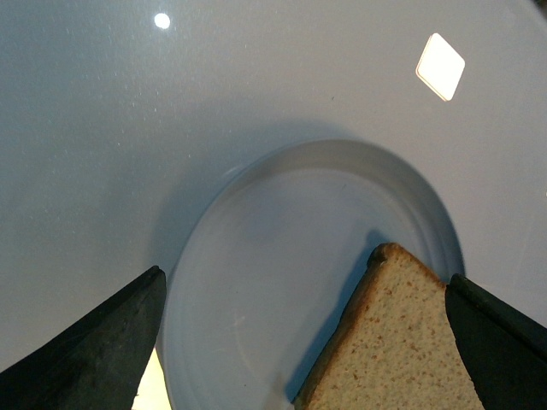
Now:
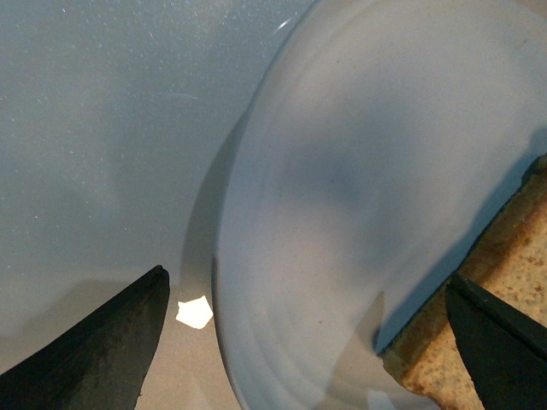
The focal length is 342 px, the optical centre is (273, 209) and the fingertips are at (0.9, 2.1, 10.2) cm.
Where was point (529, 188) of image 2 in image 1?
[369, 271]
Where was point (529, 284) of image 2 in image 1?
[373, 335]
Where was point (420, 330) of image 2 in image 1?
[312, 379]
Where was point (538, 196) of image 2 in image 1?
[370, 277]
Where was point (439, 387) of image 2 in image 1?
out of view
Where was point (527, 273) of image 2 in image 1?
[371, 329]
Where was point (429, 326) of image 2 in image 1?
[316, 375]
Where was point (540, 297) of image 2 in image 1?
[382, 343]
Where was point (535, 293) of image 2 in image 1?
[378, 340]
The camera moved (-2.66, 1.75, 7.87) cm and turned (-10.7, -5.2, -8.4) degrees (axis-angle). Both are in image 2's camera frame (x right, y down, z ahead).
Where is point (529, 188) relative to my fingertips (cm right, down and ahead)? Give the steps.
In image 1: (369, 271)
Lens distortion: small
Without the rotation = (369, 271) rotated by (10.7, 5.2, 8.4) degrees = (395, 223)
Parallax in x = 395 − 529 = -134 px
Pixels from centre = 395 − 273 = 122 px
Depth = (focal length × move right − pixels from centre × move ahead) ÷ parallax = (342 × (-2.66) − 122 × 7.87) ÷ (-134) = (-909.72 − 960.14) ÷ (-134) = -1869.86 ÷ (-134) = 14.0 cm
Right of the camera = (x − centre x) × depth ÷ focal length = (529 − 273) × 14.0 ÷ 342 = 10.5 cm
Down from the camera = (y − centre y) × depth ÷ focal length = (188 − 209) × 14.0 ÷ 342 = -0.9 cm
From the fingertips = (right, down, depth) − fingertips = (10.5, -0.9, 14.0) − (0.9, 2.1, 10.2) = (9.6, -3.0, 3.8) cm
Between the fingers? no
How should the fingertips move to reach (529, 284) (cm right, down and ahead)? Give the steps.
In image 1: (373, 335)
Lens distortion: small
Without the rotation = (373, 335) rotated by (10.7, 5.2, 8.4) degrees = (387, 284)
Parallax in x = 387 − 529 = -142 px
Pixels from centre = 387 − 273 = 114 px
Depth = (focal length × move right − pixels from centre × move ahead) ÷ parallax = (342 × (-2.66) − 114 × 7.87) ÷ (-142) = (-909.72 − 897.18) ÷ (-142) = -1806.9 ÷ (-142) = 12.7 cm
Right of the camera = (x − centre x) × depth ÷ focal length = (529 − 273) × 12.7 ÷ 342 = 9.5 cm
Down from the camera = (y − centre y) × depth ÷ focal length = (284 − 209) × 12.7 ÷ 342 = 2.8 cm
From the fingertips = (right, down, depth) − fingertips = (9.5, 2.8, 12.7) − (0.9, 2.1, 10.2) = (8.6, 0.7, 2.5) cm
Between the fingers? no
